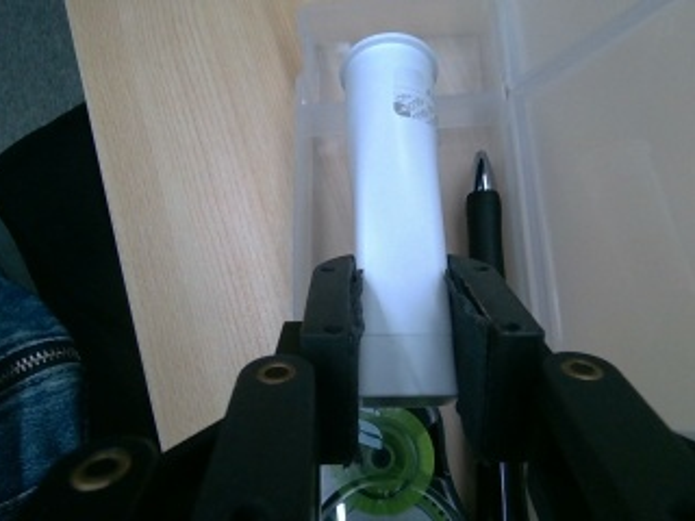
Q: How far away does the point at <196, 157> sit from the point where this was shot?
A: 186 mm.
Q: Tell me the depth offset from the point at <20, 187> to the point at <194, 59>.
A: -80 mm.
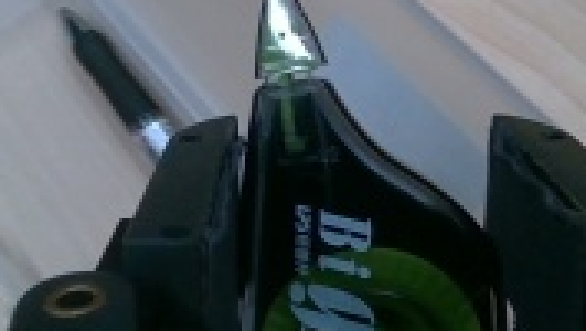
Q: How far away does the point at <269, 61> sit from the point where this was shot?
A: 95 mm.
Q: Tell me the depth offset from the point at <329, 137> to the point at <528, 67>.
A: 136 mm.
